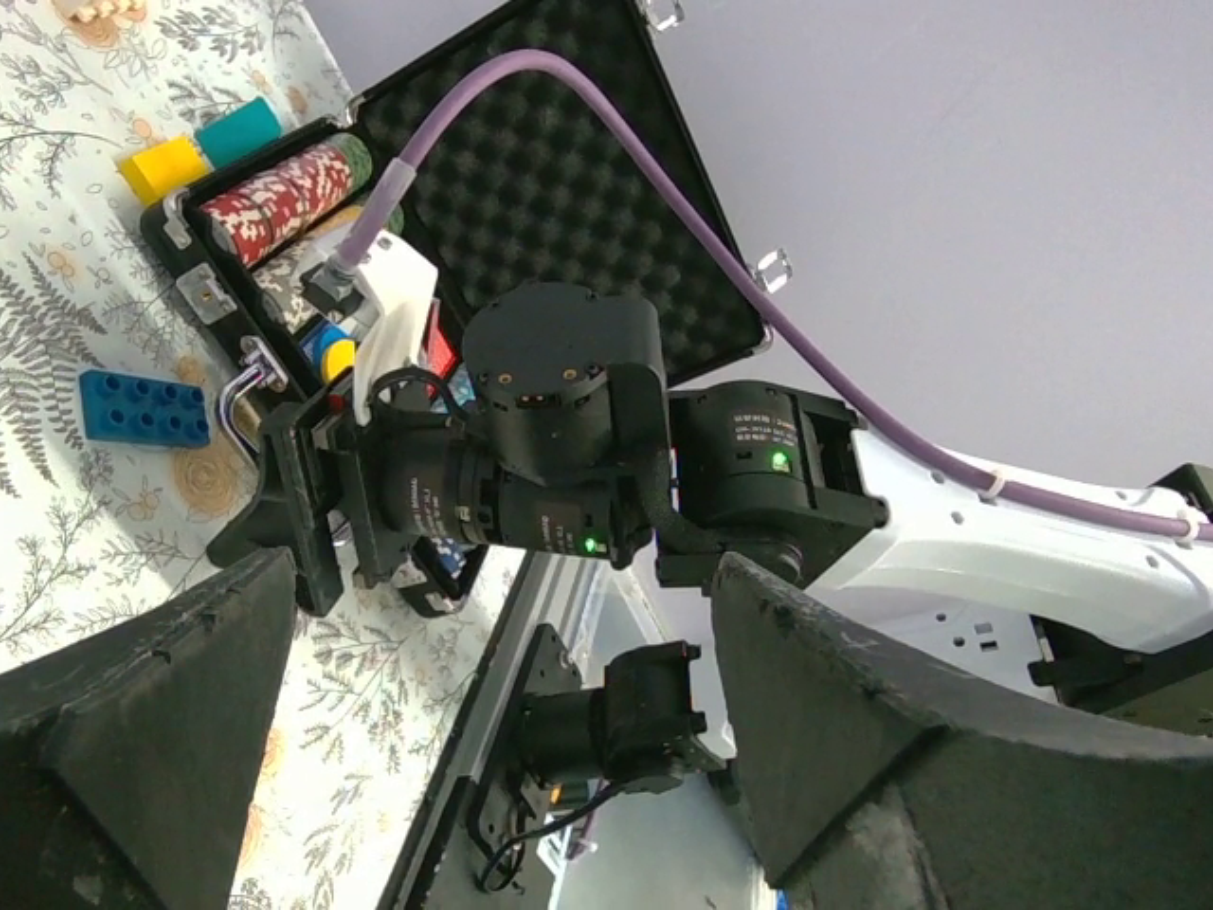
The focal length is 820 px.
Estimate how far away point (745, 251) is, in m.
0.691
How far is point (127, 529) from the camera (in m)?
0.376
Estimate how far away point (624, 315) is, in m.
0.282
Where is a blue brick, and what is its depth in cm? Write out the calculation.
Position in the image: (144, 412)
Opposite edges: (82, 404), (204, 414)
Size in pixels = √((204 - 82)² + (414 - 404)²) = 122 px
Physical size ≈ 6.2 cm
Depth = focal length · physical size / size in pixels = 820 · 6.2 / 122 = 41.7 cm
